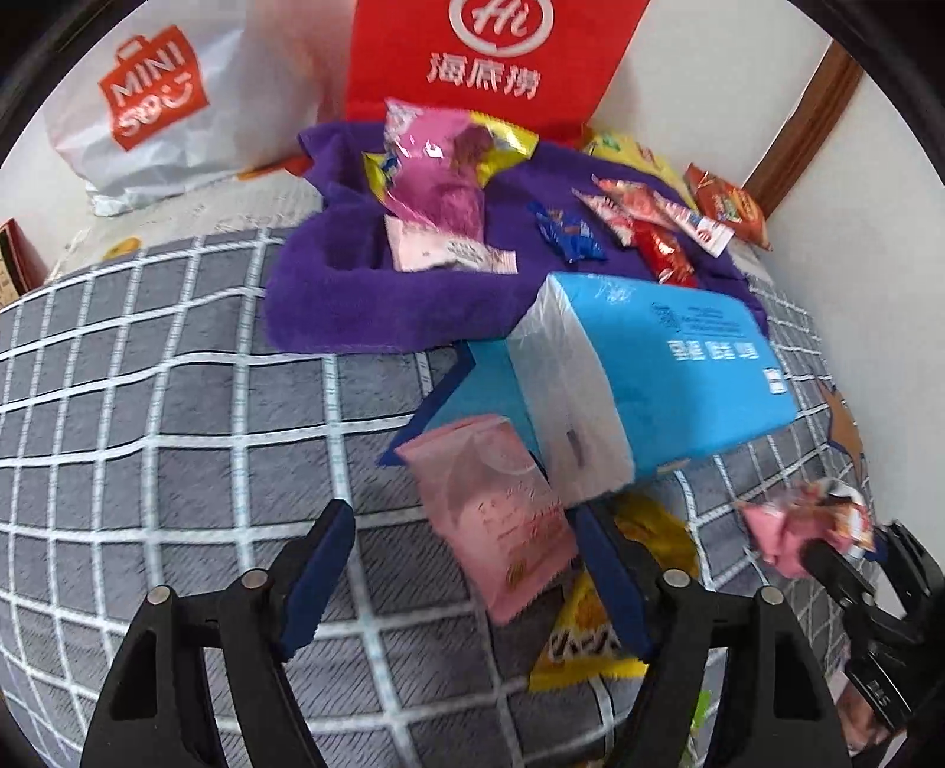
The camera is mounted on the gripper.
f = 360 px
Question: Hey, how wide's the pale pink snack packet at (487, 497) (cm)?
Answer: 4.2

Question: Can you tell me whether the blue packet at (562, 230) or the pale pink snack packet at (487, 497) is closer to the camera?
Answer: pale pink snack packet

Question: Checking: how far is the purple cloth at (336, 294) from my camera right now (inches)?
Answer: 5.3

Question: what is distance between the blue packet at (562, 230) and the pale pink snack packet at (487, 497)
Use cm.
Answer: 17.5

